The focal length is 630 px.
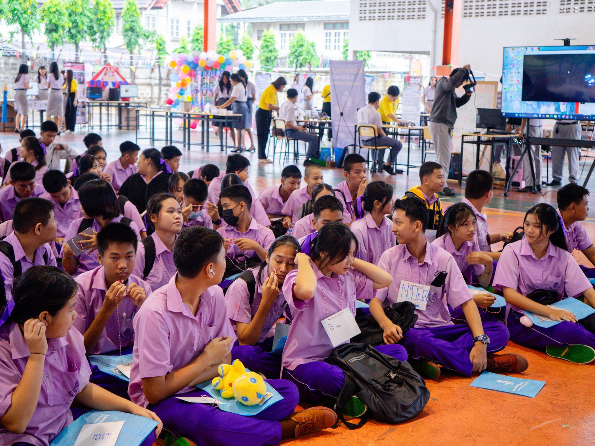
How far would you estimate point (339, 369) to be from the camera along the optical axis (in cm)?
275

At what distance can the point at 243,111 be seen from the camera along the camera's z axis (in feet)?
40.9

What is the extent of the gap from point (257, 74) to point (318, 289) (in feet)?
57.5

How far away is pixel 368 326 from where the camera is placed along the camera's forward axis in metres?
3.22

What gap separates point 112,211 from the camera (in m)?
3.63

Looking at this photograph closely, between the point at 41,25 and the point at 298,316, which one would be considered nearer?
the point at 298,316

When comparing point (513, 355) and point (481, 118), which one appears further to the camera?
point (481, 118)

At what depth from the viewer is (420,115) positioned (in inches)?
596

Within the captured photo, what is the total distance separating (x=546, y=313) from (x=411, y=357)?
0.83 metres

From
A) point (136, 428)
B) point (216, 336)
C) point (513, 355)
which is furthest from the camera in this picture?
point (513, 355)

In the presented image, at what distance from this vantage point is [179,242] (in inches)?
96.2

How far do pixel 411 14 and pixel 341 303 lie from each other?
12910mm

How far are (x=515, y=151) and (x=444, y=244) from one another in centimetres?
649

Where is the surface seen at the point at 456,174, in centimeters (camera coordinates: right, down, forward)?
(259, -80, 1028)

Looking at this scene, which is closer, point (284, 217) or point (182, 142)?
point (284, 217)

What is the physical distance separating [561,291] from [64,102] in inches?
547

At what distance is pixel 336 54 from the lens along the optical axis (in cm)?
3444

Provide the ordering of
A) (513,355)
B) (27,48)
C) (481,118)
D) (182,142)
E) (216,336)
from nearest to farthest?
(216,336) → (513,355) → (481,118) → (182,142) → (27,48)

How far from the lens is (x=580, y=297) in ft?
12.9

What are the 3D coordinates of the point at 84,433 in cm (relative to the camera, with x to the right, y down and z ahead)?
(-72, 71, 212)

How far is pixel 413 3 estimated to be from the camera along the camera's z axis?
14.4m

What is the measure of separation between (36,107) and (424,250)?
1384 cm

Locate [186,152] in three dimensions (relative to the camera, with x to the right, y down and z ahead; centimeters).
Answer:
(-225, -143, 1274)
